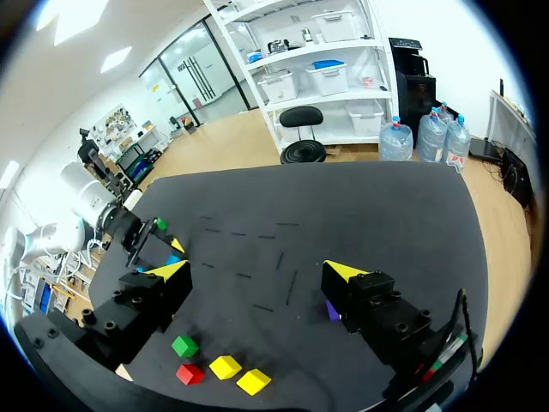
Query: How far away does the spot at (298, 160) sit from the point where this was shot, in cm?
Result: 118.2 centimeters
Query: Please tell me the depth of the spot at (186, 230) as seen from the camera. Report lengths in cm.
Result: 44.9 centimeters
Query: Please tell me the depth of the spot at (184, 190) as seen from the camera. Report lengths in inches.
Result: 23.7 inches
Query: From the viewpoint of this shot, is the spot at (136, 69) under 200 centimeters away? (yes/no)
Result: No
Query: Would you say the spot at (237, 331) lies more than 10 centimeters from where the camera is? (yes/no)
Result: Yes
